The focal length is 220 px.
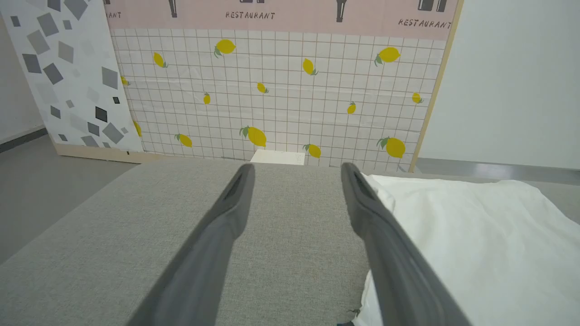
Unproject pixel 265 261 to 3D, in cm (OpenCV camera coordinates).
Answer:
(-2.6, 12.5, 26.4)

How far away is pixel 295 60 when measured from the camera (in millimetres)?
829

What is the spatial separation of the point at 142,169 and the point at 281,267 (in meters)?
0.384

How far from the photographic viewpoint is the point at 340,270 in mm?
252

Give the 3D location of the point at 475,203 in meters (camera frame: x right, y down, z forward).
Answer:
(0.308, 0.080, 0.356)

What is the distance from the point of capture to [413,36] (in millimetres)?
747

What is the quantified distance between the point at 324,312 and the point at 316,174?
0.831 ft

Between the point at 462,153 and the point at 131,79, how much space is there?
1.567m

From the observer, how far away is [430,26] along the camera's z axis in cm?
72.6

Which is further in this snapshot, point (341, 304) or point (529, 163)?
point (529, 163)

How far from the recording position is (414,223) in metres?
0.312

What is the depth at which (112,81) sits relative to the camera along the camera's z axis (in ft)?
3.090

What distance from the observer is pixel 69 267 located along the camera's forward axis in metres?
0.251

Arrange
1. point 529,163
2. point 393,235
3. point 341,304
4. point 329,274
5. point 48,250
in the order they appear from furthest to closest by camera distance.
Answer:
point 529,163, point 48,250, point 329,274, point 341,304, point 393,235

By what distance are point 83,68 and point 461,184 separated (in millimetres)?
1378

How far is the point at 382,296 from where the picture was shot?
2.78 inches

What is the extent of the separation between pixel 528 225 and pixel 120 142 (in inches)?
56.88

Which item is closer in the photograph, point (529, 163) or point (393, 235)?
point (393, 235)

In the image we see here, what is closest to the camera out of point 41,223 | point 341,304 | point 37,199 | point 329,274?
point 341,304

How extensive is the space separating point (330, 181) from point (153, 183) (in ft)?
1.084

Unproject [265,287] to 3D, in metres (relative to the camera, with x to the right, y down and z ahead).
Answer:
(-0.024, 0.140, 0.235)

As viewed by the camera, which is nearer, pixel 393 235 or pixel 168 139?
pixel 393 235

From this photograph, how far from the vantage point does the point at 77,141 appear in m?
1.132
